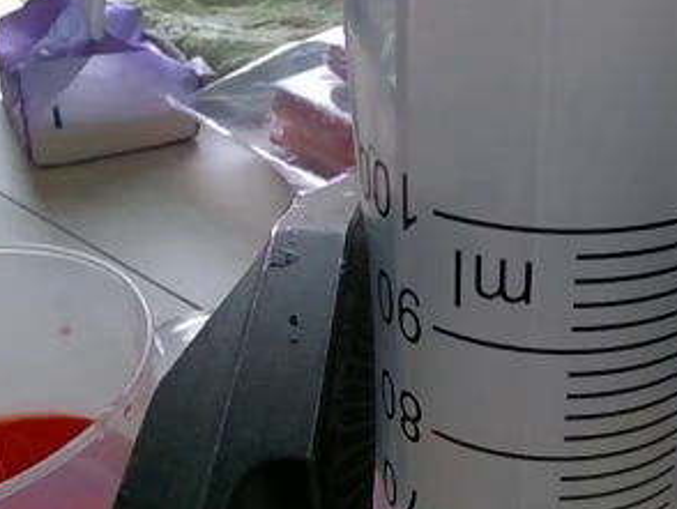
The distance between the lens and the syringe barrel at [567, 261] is 6.9 centimetres.
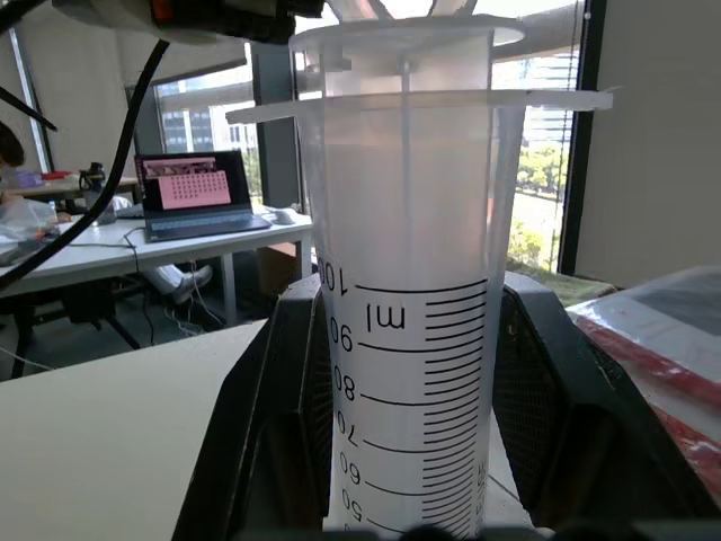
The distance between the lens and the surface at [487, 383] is 8.1 centimetres.
